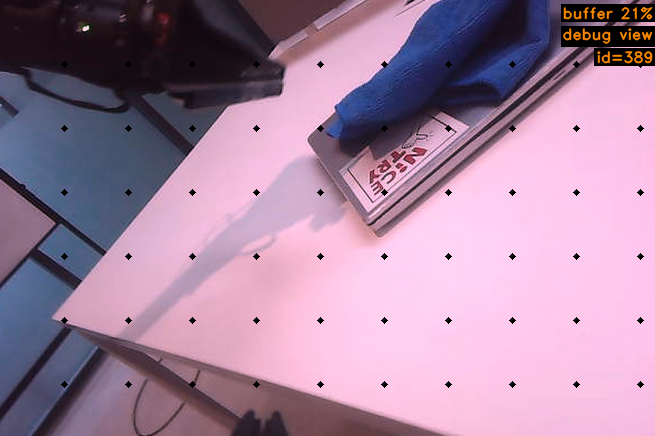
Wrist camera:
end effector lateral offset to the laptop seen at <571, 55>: right: 7 inches
